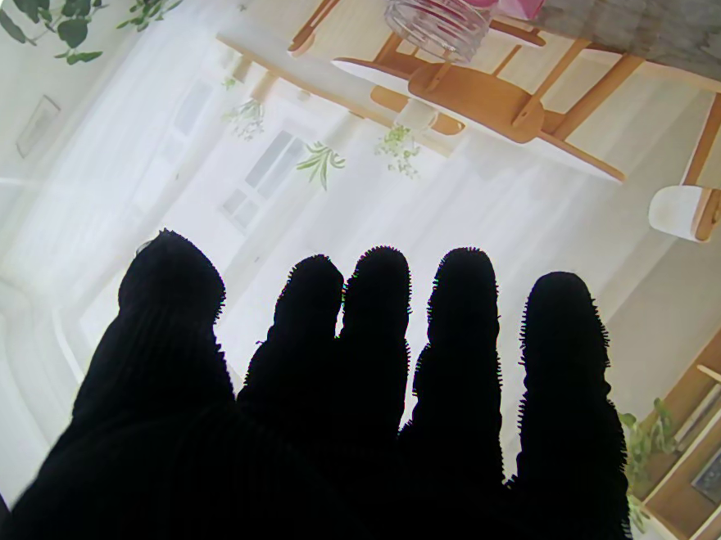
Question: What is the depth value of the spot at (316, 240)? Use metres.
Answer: It's 0.550 metres away.

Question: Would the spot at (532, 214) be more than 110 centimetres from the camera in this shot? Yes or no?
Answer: No

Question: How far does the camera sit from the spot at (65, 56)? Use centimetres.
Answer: Depth: 90.2 centimetres.

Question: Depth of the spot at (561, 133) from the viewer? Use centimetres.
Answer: Approximately 45.7 centimetres.

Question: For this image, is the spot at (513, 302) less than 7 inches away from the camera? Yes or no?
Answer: No

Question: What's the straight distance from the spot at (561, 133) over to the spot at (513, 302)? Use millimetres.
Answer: The distance is about 180 millimetres.

